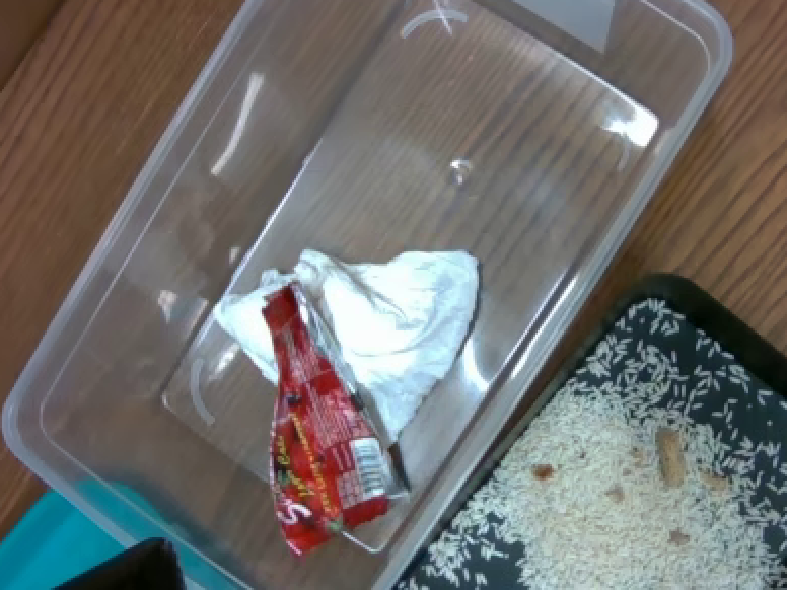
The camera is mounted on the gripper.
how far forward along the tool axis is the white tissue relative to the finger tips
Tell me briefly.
Around 251 mm forward.
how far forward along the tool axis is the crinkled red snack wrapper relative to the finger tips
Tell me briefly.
Around 211 mm forward.
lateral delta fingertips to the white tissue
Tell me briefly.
Roughly 52 mm left.
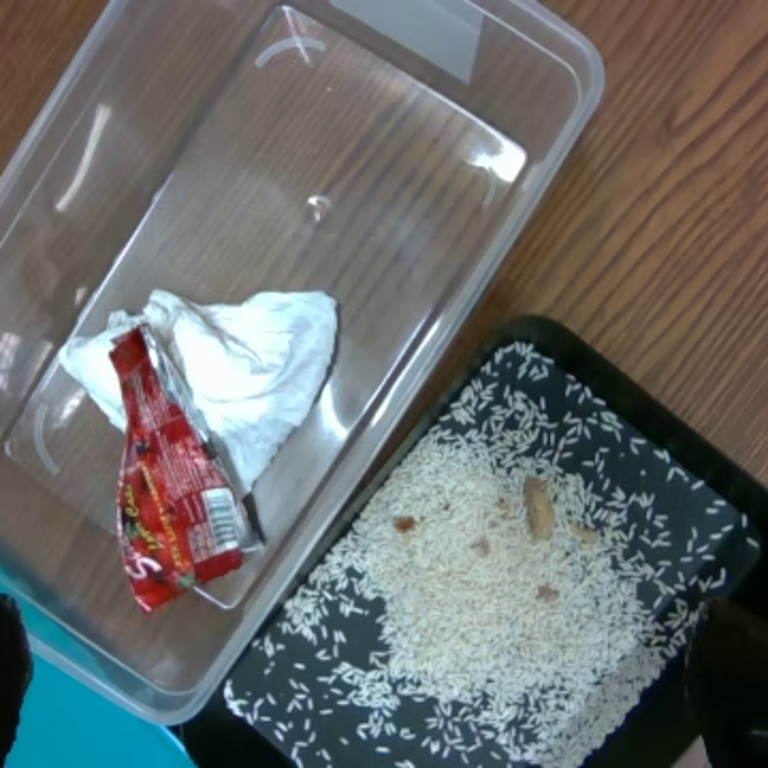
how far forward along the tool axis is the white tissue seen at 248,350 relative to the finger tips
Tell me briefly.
Around 250 mm forward.
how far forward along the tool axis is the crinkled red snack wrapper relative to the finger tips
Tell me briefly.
Around 213 mm forward.
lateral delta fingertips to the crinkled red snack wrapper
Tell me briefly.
Roughly 87 mm left.
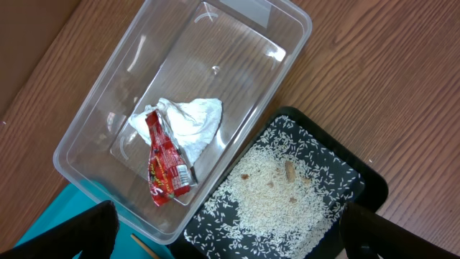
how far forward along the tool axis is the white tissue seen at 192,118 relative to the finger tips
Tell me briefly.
Around 250 mm forward.
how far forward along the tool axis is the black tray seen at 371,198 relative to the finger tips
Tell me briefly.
Around 183 mm forward.
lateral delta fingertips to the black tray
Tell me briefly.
Roughly 198 mm right.
